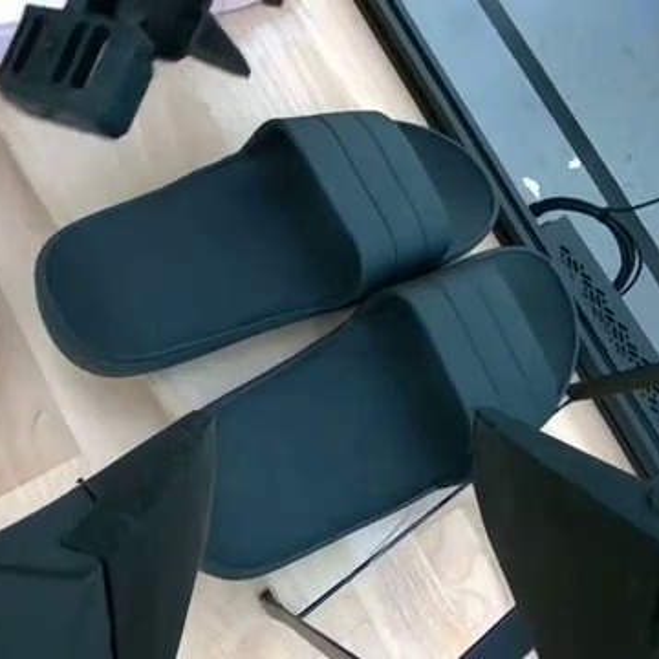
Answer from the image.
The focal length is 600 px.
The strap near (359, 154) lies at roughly 0.279 m from the camera.
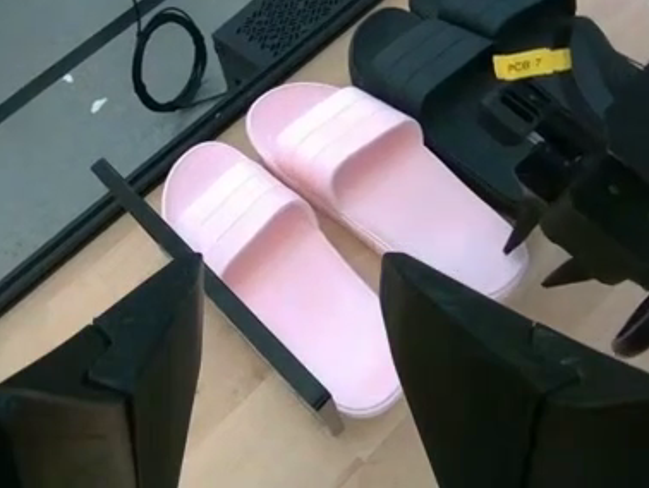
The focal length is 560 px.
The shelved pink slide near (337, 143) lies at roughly 0.432 m from the camera.
